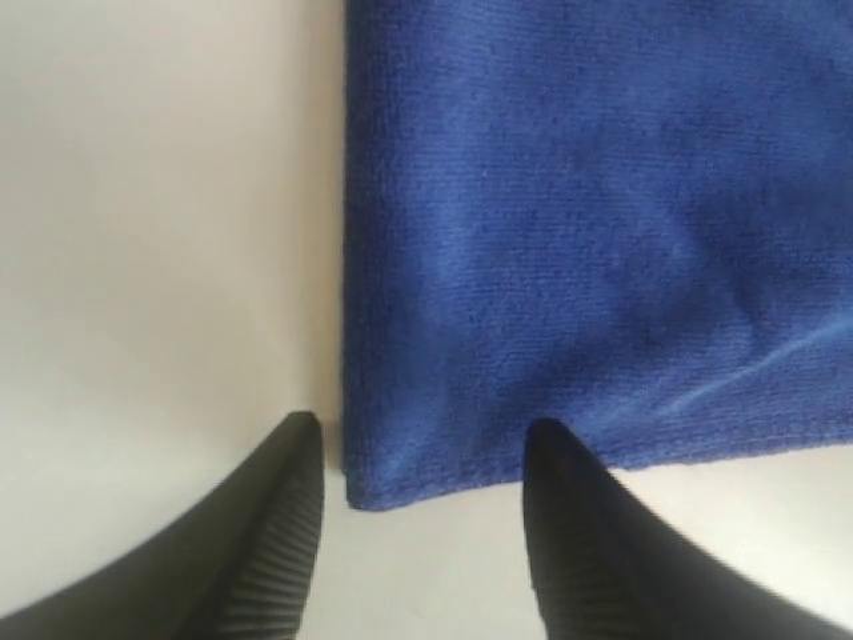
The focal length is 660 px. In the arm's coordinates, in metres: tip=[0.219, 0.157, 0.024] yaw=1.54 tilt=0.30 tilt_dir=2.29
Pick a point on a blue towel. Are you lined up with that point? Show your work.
Blue towel: at (600, 190)
Spot straight below the gripper: (412, 447)
Gap right in the picture ≈ 0.038 m
Gap up in the picture ≈ 0.050 m
Picture right, in the arm's axes = (cos(yaw), sin(yaw)) = (cos(1.54), sin(1.54)) = (0.031, 1.000)
Picture up, in the arm's axes = (-sin(yaw), cos(yaw)) = (-1.000, 0.031)
Move = gap right * picture right + gap up * picture up = 0.038 * (0.031, 1.000) + 0.050 * (-1.000, 0.031) = (-0.049, 0.040) m
Goal = tip + move = (0.219, 0.157) + (-0.049, 0.040) = (0.170, 0.197) m
Length of the move = sqrt((-0.049)^2 + 0.040^2) = 0.063 m
Lined up (within 0.02 m)? 0.063 >= 0.02, so no
